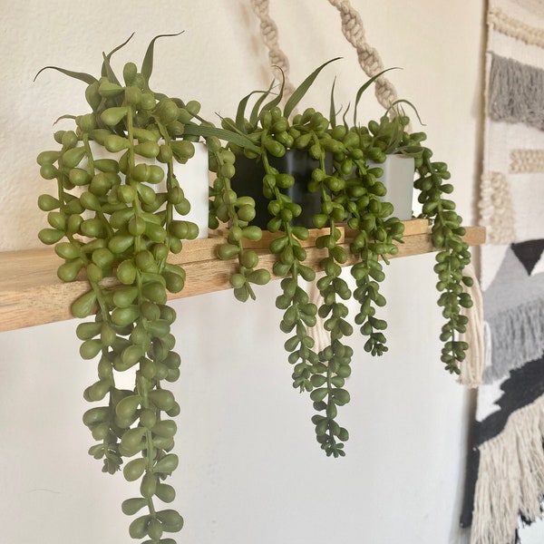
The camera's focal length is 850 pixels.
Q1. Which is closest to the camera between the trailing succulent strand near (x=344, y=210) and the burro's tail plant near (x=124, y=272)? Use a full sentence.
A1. Of the trailing succulent strand near (x=344, y=210) and the burro's tail plant near (x=124, y=272), the camera is closer to the burro's tail plant.

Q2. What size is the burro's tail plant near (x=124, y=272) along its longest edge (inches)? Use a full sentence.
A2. In real life, the burro's tail plant near (x=124, y=272) is about 13.1 inches long.

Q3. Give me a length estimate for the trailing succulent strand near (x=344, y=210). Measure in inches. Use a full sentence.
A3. At its longest, the trailing succulent strand near (x=344, y=210) measures roughly 13.3 inches.

